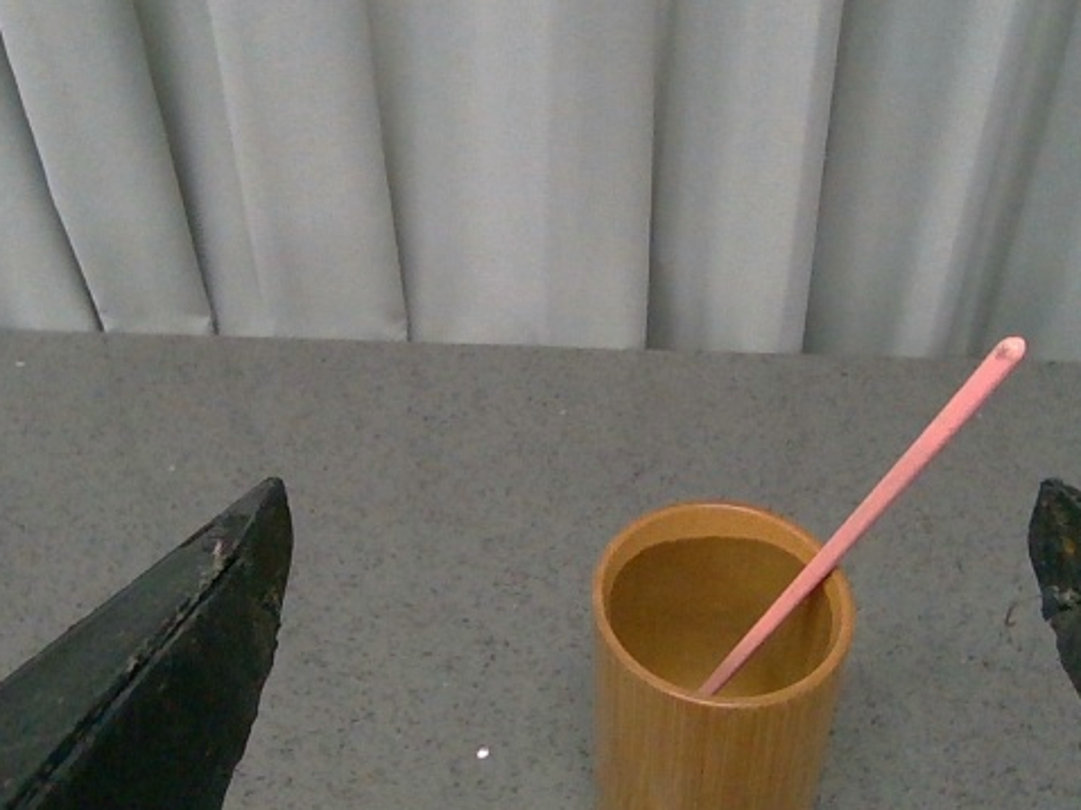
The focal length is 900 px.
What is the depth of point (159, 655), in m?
0.073
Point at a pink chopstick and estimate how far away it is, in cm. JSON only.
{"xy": [998, 367], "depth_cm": 25.0}
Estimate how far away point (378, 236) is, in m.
0.606
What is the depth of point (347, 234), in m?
0.598
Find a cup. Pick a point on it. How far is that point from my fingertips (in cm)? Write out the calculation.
Where the fingertips would meet: pixel (639, 502), depth ≈ 10.0 cm
Cup: pixel (727, 763), depth ≈ 27.0 cm
Ahead = object depth − fingertip depth = 27.0 − 10.0 = 17.0 cm
Right of the fingertips ≈ 4.0 cm
Down from the fingertips ≈ 11.7 cm
Straight-line distance = √(ahead² + right² + down²) = √(17.0² + 4.0² + 11.7²) = 21.0 cm
